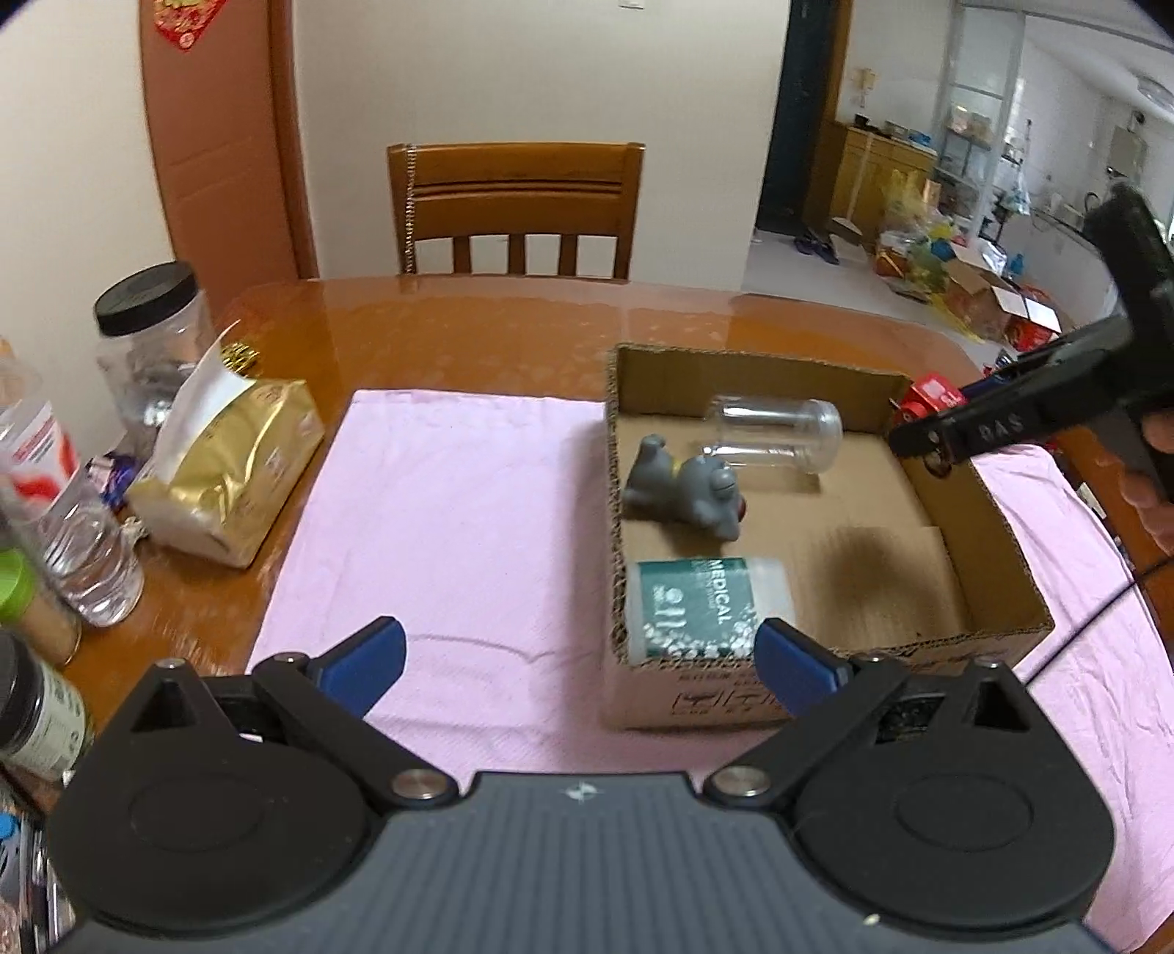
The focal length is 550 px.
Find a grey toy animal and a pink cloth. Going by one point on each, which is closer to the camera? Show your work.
Grey toy animal: pixel (698, 492), depth ≈ 30.1 cm
Pink cloth: pixel (454, 514), depth ≈ 34.7 cm
Comparison: 30.1 < 34.7
Answer: grey toy animal
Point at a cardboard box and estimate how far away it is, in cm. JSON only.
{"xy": [902, 561], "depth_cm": 31.8}
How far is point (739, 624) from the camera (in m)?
0.241
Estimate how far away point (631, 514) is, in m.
0.329
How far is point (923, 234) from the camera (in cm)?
277.7
